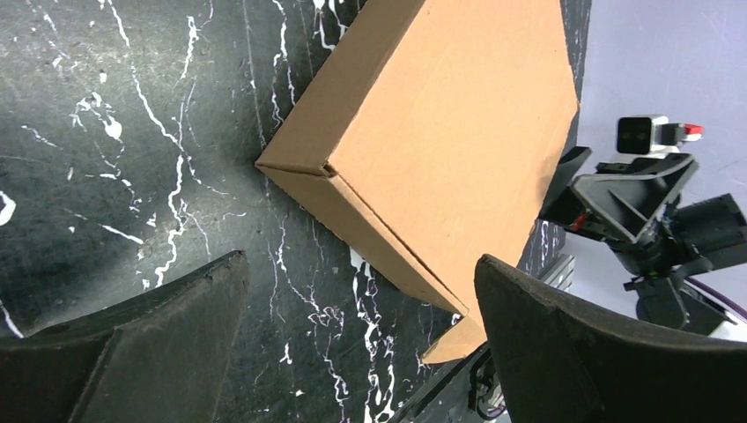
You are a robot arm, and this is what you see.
In this image, the cardboard at (413, 150) sits on the gripper's right.
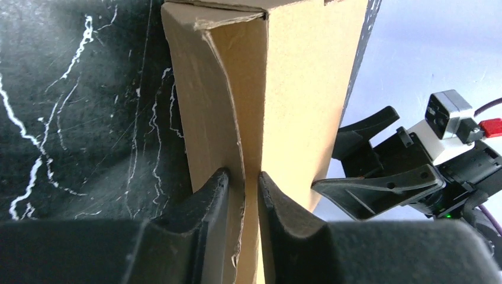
In this image, the cardboard at (264, 51) sits on the gripper's right.
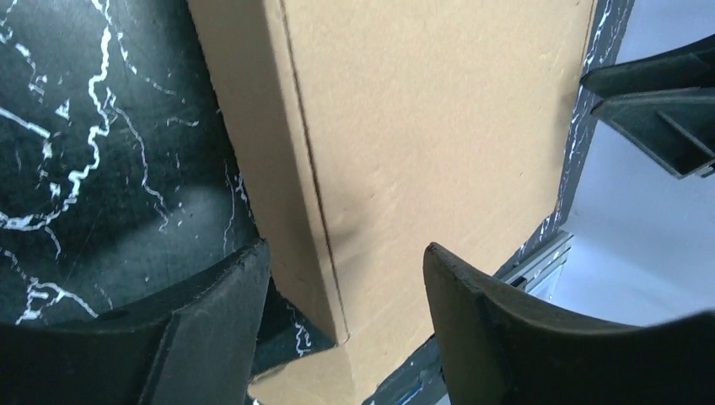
In this image, the cardboard at (395, 101) sits on the gripper's right.
